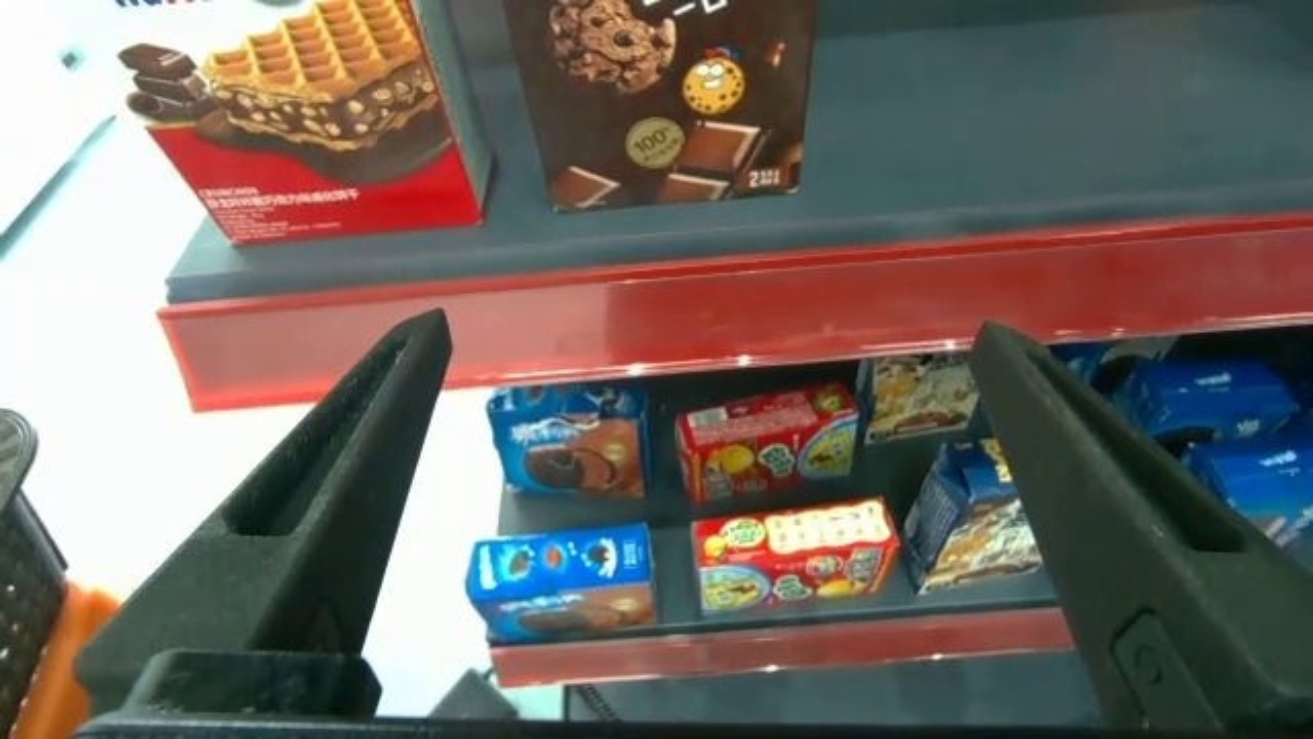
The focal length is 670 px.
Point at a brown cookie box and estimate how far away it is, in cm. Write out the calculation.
Pixel: (667, 93)
Edge pixels: (528, 106), (805, 106)
Apparent size = 805 - 528 = 277 px
Actual size ≈ 8.1 cm
Depth = focal length × actual size / apparent size = 670 × 8.1 / 277 = 19.6 cm
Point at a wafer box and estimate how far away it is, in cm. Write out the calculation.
Pixel: (308, 103)
Edge pixels: (142, 122), (472, 122)
Apparent size = 472 - 142 = 330 px
Actual size ≈ 9.2 cm
Depth = focal length × actual size / apparent size = 670 × 9.2 / 330 = 18.7 cm
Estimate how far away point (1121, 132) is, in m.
0.24
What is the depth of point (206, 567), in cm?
7.4
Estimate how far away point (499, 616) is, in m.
0.46
